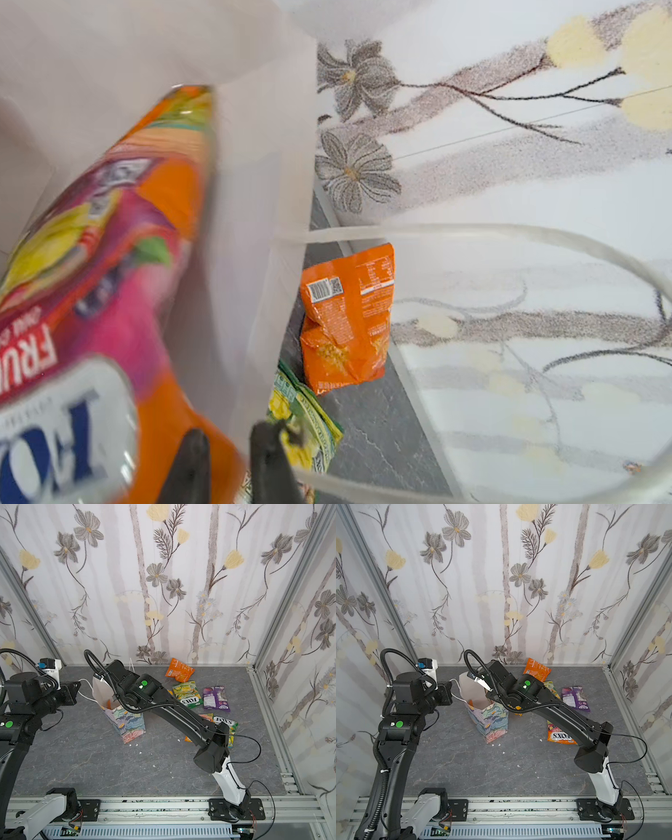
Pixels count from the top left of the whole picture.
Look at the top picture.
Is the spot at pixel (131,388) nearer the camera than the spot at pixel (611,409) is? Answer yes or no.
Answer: Yes
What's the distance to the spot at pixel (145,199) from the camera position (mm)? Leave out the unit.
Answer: 131
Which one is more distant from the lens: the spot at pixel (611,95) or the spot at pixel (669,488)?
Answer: spot at pixel (669,488)
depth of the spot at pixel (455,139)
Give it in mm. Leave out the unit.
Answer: 474
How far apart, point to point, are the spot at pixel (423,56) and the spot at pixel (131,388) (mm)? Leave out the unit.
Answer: 411
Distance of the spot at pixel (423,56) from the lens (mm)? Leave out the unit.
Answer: 445
